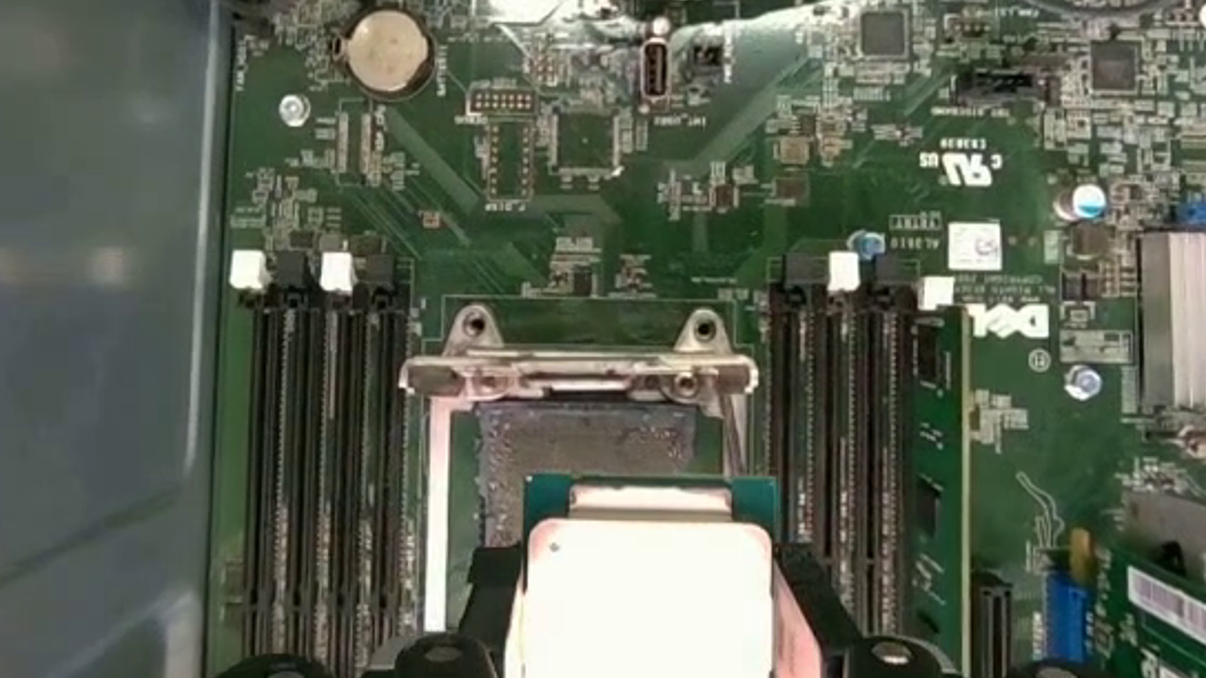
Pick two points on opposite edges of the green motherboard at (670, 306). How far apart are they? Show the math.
Physical span: about 22.3 cm
Endpoints: (222, 306), (1138, 306)
Apparent span = 1138 - 222 = 916 px
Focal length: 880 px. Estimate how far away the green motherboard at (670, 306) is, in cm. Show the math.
Depth = focal length * physical span / apparent span = 880 * 22.3 / 916 = 21.4 cm
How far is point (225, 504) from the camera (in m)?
0.209
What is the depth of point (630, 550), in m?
0.149
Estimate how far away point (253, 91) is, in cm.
21.8
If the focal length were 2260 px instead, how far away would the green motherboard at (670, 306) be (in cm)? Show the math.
Depth = focal length * physical span / apparent span = 2260 * 22.3 / 916 = 55.0 cm
